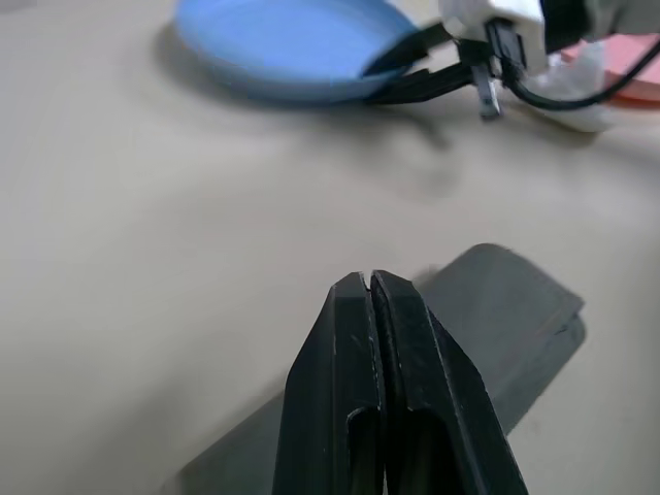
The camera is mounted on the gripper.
Q1. Less than 4 centimeters between the lens and point (402, 321)?
A1. no

Q2. From the camera's point of view, which is nearer: point (530, 18) or point (336, 330)?
A2. point (336, 330)

Q3. What's the z-distance of point (254, 390) from the camera, in cm? No need to be exact.
A3. 16 centimeters

Q4. Which is at a greater distance from the camera, point (488, 283) or point (279, 168)?
A4. point (279, 168)

Q5. What's the 3D distance point (254, 390) to point (336, 330), in cm? No need to be exact.
A5. 10 centimeters

Q6. distance camera point (378, 278)
[cm] No need to be exact.
A6. 9 centimeters

